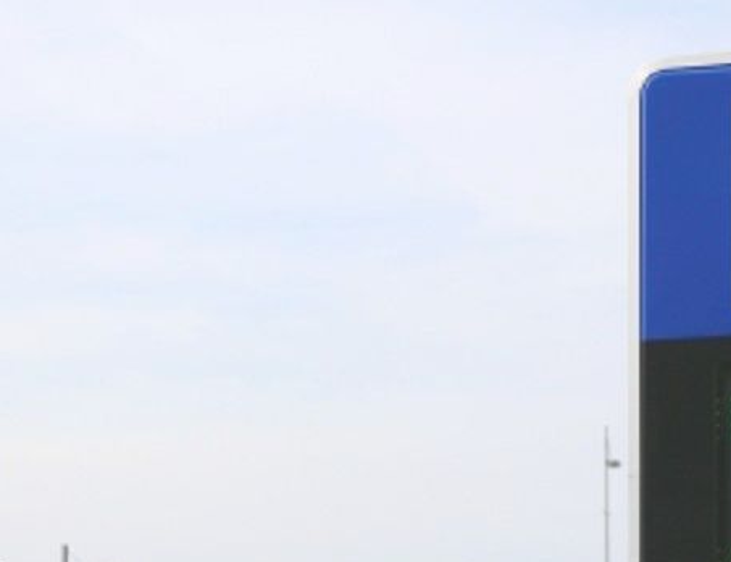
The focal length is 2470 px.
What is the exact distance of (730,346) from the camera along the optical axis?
553 centimetres

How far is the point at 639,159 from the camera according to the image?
5728mm

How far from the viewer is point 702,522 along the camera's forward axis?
544cm

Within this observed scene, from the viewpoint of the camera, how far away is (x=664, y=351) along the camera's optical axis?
5.61m

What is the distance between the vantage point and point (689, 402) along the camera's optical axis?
5530 millimetres

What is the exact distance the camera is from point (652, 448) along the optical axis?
5534 millimetres

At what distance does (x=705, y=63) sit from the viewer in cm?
570

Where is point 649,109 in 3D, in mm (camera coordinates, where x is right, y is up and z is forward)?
(663, 402, 5762)

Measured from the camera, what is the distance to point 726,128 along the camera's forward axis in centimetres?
563

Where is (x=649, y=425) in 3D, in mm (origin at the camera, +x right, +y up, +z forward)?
(642, -326, 5556)

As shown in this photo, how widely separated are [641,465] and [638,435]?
2.8 inches

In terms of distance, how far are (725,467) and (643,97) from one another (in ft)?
3.00

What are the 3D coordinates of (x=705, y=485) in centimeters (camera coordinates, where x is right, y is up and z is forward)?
(76, -45, 545)

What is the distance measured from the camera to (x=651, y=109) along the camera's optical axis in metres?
5.75
